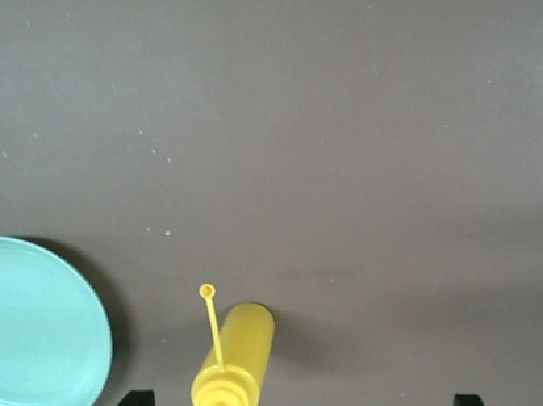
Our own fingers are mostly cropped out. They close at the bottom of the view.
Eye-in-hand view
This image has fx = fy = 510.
Input: hmm, the blue plate located at (13,327)... left of my hand or right? Reply in plain English.
Output: Left for the blue plate located at (13,327).
Input: Project the fingertip-to-blue plate located at (13,327) vector onto the approach axis: how long is it? I need it in millimeters. Reply in plain English.
Output: I'd say 318 mm.
